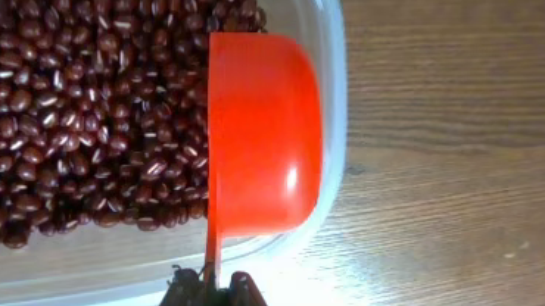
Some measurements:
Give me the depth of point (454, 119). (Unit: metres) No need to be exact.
I'd estimate 0.26 m.

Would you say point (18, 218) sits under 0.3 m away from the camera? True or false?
true

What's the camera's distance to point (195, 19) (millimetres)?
About 161 mm from the camera.

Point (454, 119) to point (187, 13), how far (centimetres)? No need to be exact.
Close to 16 cm.

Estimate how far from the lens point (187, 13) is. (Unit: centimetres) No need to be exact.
Point (187, 13) sits about 16 cm away.

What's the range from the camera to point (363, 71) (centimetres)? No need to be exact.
It's 24 cm away.

